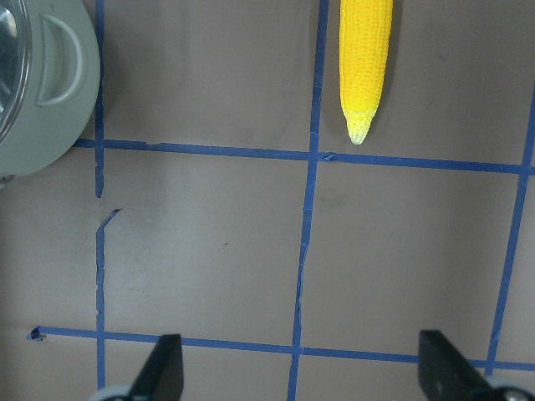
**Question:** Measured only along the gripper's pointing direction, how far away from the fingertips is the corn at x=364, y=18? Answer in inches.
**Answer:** Around 9.0 inches

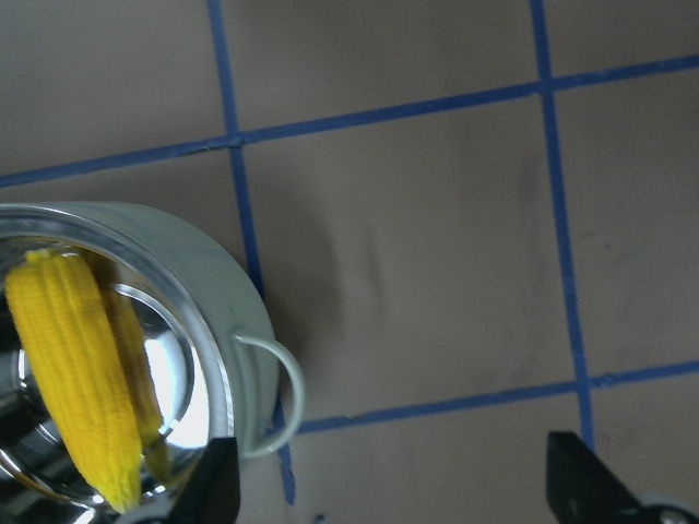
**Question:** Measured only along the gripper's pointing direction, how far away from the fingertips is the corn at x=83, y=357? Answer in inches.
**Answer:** Around 5.8 inches

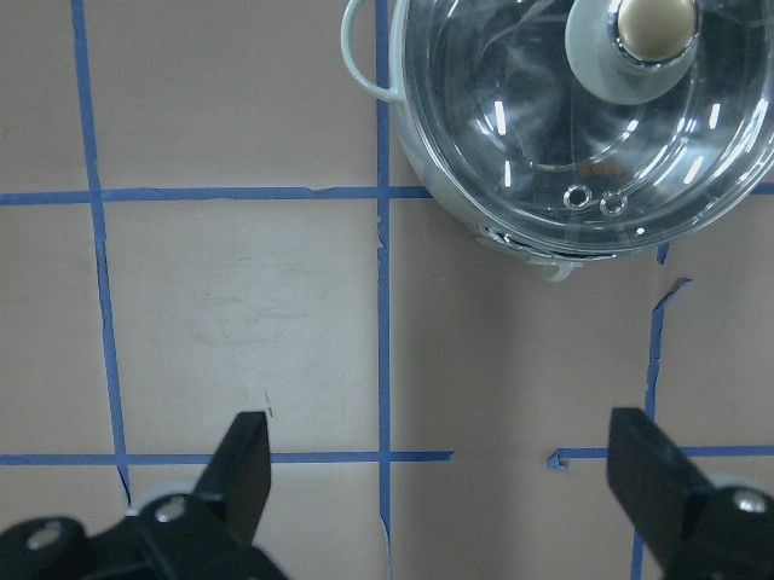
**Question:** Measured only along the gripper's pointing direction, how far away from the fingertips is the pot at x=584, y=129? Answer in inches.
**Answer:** Around 10.8 inches

